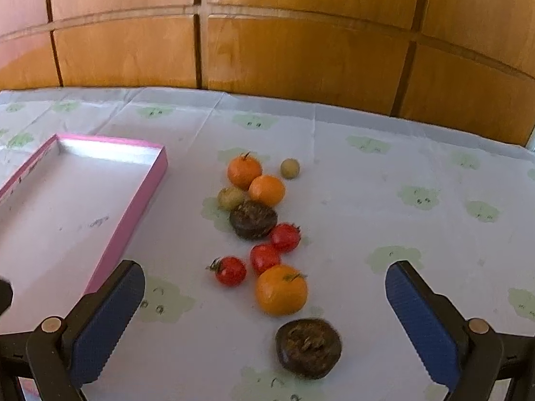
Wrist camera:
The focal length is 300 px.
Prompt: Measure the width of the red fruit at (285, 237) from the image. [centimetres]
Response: Best guess: 2.8 cm.

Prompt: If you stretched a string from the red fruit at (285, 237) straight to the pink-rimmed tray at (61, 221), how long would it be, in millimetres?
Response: Approximately 239 mm.

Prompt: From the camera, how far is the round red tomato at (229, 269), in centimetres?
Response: 22.6 cm or so.

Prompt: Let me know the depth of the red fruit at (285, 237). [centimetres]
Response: Its depth is about 25.8 cm.

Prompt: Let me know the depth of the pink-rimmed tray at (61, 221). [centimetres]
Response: I'd estimate 26.0 cm.

